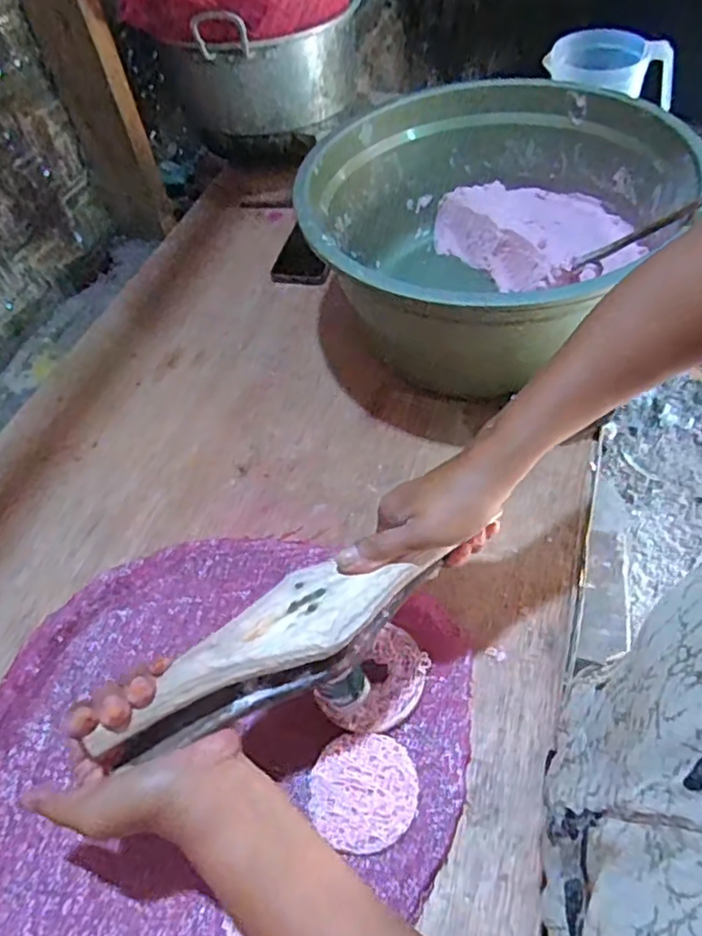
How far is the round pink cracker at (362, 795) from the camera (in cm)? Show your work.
Edge pixels: (362, 736), (362, 857)
Physical span ≈ 8.6 cm
Span in pixels = 857 - 736 = 121 px
Focal length ≈ 640 px
Distance = focal length · physical span / span in pixels = 640 · 8.6 / 121 = 45.5 cm
